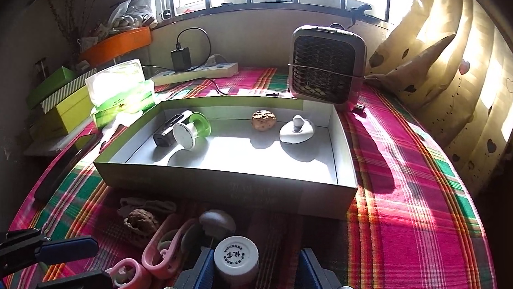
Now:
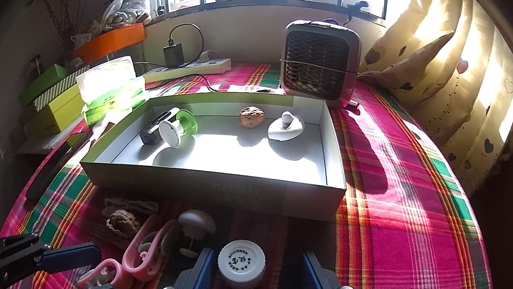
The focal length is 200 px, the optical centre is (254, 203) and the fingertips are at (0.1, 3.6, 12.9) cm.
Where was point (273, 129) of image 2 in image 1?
[285, 132]
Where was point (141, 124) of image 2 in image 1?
[154, 126]
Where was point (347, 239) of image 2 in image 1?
[358, 236]
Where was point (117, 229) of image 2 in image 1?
[136, 228]
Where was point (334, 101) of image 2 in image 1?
[341, 105]
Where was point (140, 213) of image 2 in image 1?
[158, 213]
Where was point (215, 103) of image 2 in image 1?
[227, 107]
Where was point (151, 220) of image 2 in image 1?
[170, 219]
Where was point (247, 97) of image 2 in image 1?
[258, 101]
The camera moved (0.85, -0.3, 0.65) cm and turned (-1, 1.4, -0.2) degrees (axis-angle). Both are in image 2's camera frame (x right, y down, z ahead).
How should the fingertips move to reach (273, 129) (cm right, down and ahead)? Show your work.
In image 1: (285, 132)
Lens distortion: small
Without the rotation = (285, 132) rotated by (1, -1.4, 0.2) degrees = (280, 128)
Shift in x = 280 - 273 = 7 px, too small to triangulate
Estimated depth ≈ 19.3 cm
Right of the camera ≈ 1.9 cm
Down from the camera ≈ -7.4 cm
From the fingertips = (right, down, depth) - fingertips = (1.9, -7.4, 19.3) - (0.1, 3.6, 12.9) = (1.8, -11.0, 6.4) cm
Would the fingertips close on that exact spot? no
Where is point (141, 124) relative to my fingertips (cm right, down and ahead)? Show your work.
In image 1: (154, 126)
Lens distortion: too large to triangulate
Estimated depth ≈ 22.8 cm
Right of the camera ≈ -15.6 cm
Down from the camera ≈ -10.8 cm
From the fingertips = (right, down, depth) - fingertips = (-15.6, -10.8, 22.8) - (0.1, 3.6, 12.9) = (-15.7, -14.4, 9.9) cm
Would the fingertips close on that exact spot? no
